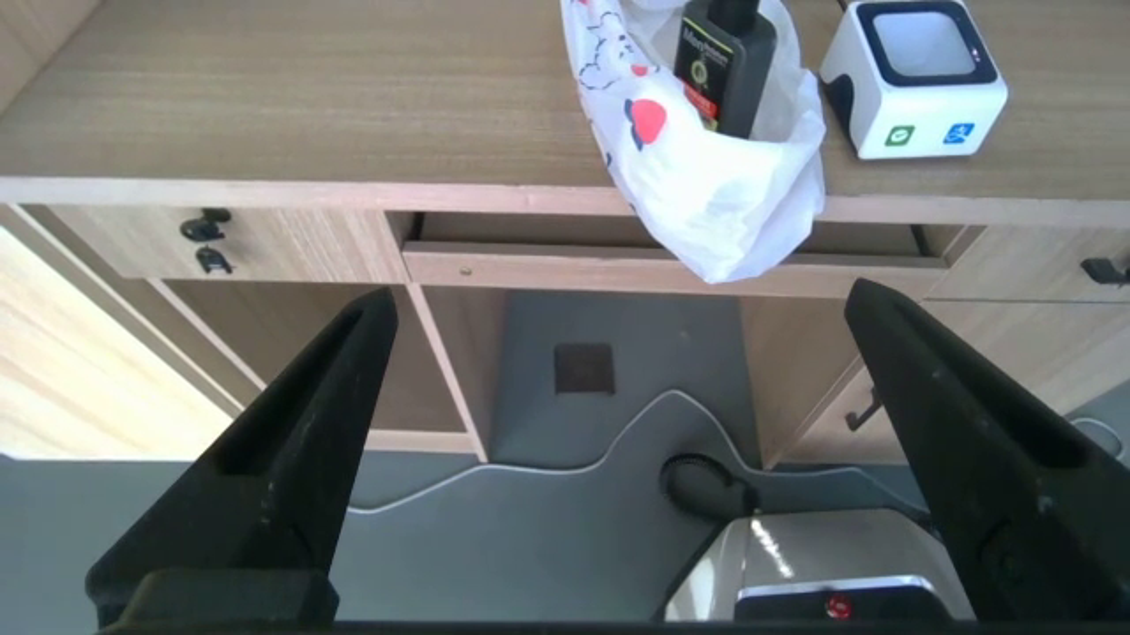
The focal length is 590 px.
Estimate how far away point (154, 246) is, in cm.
52.3
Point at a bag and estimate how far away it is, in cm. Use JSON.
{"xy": [724, 193], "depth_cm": 33.3}
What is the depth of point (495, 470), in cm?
101.2
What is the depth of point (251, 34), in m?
0.54
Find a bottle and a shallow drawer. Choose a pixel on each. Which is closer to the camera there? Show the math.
Bottle: at (728, 36), depth ≈ 36.8 cm
Shallow drawer: at (285, 246), depth ≈ 51.6 cm
Compare the depths: 36.8 < 51.6
Closer to the camera: bottle
